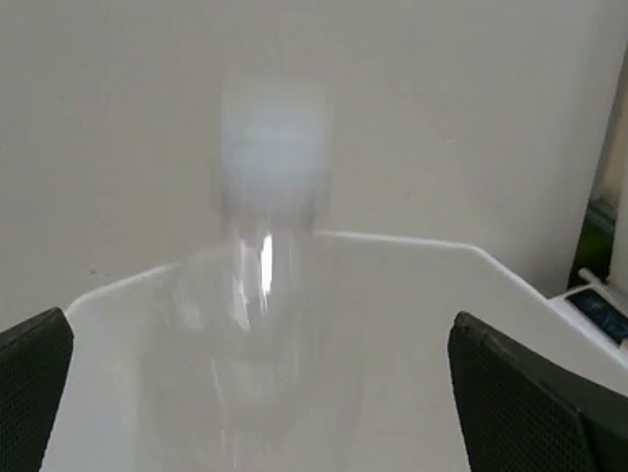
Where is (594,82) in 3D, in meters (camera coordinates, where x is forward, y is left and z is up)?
(0.550, -0.236, 0.129)

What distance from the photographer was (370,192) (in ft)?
1.75

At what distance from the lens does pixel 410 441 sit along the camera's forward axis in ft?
0.97

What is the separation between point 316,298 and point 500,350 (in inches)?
6.56

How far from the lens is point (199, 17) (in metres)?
0.41

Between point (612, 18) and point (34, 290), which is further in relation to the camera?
point (612, 18)

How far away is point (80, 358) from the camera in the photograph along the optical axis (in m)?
0.24

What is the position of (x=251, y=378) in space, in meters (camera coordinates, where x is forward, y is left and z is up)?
(0.297, 0.030, -0.067)

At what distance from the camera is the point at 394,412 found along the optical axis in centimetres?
29.5

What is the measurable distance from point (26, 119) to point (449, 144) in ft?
1.06

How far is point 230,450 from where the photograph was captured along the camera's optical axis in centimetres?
30.1

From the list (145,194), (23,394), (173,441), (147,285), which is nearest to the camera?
(23,394)

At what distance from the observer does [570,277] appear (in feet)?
2.23

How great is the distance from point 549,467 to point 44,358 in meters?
0.10

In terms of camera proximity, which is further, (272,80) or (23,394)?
(272,80)

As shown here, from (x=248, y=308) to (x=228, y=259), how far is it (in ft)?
0.08

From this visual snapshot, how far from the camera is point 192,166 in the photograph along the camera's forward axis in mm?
466

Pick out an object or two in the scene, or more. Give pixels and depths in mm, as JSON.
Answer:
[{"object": "white cap", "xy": [275, 150], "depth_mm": 482}]
